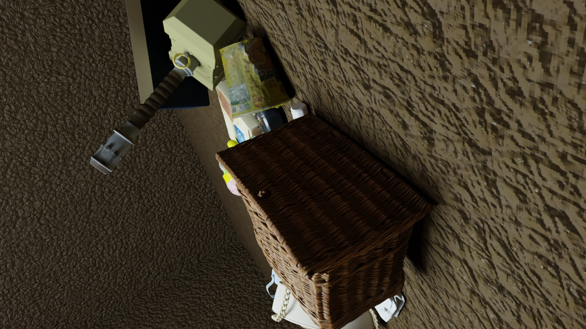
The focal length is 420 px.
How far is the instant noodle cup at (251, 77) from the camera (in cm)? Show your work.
Endpoints: (240, 41), (261, 111)
Physical span ≈ 11.5 cm
Span in pixels = √((261 − 240)² + (111 − 41)²) = 73 px
Distance from the camera = focal length × physical span / span in pixels = 420 × 11.5 / 73 = 66.2 cm
